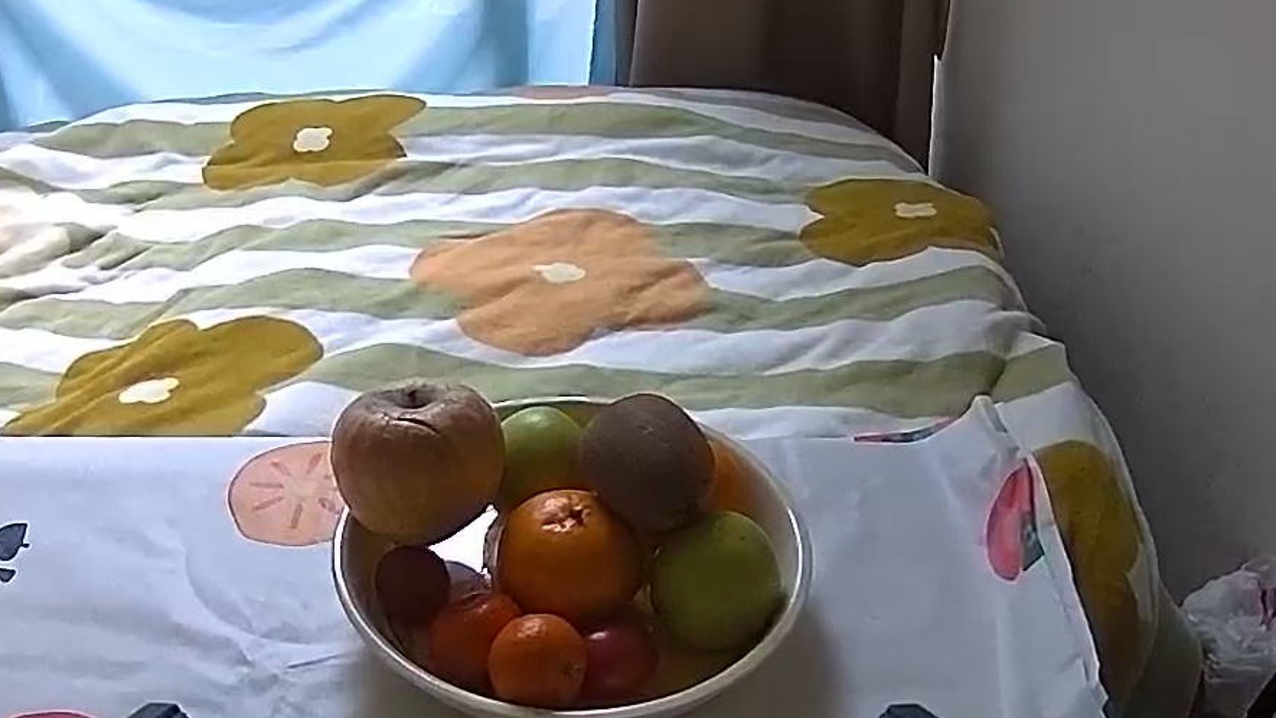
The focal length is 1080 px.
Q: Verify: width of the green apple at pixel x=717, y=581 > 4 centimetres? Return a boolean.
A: true
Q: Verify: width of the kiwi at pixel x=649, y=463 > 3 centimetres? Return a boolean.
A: true
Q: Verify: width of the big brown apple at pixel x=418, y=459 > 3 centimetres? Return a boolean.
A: true
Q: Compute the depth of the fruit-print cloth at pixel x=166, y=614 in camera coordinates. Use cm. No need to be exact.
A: roughly 45 centimetres
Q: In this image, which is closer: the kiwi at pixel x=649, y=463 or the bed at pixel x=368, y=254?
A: the kiwi
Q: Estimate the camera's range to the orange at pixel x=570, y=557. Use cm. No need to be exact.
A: roughly 41 centimetres
